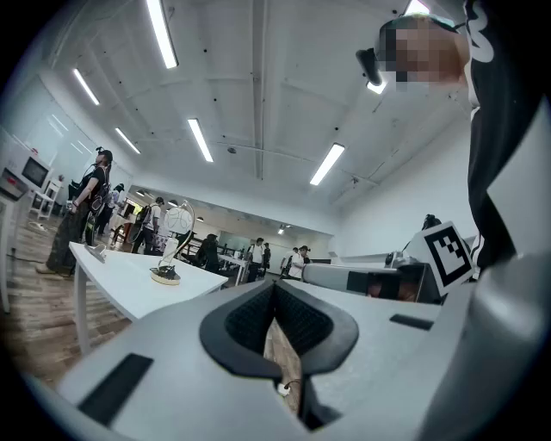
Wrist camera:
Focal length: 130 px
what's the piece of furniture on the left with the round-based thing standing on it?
a white table
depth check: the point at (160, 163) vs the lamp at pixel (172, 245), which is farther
point at (160, 163)
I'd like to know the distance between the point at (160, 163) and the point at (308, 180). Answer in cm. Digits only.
558
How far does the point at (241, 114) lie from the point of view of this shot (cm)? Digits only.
225
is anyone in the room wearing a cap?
yes, the person standing at the far left has a dark cap on.
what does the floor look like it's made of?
wood or wood-look planks
